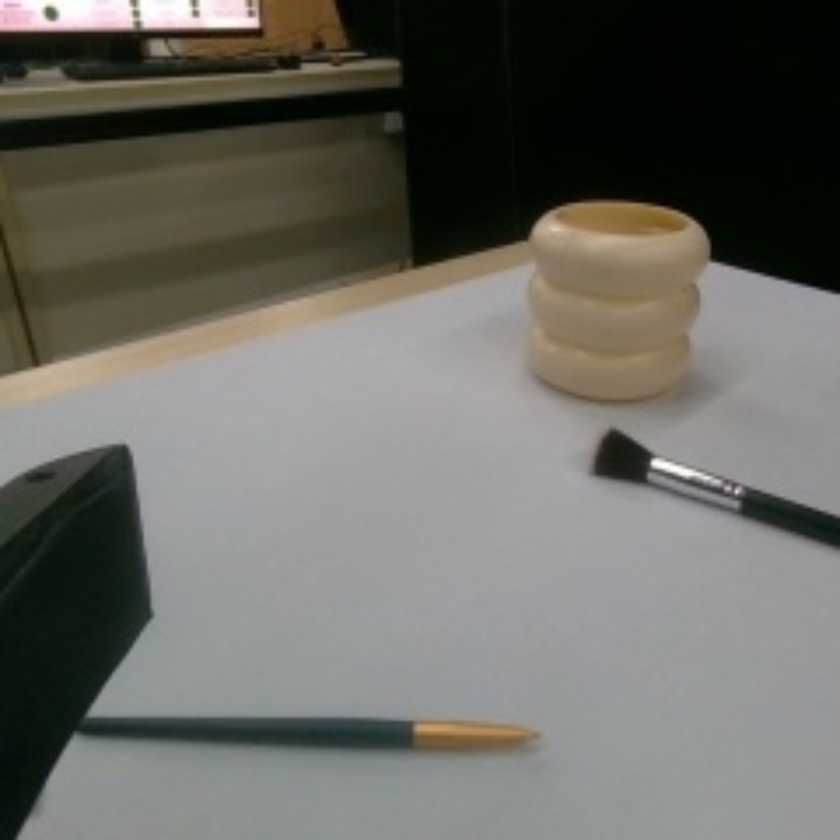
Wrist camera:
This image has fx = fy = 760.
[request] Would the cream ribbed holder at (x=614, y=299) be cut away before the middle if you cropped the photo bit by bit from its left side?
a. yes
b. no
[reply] b
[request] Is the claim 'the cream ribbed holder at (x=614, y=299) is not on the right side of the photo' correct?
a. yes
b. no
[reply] b
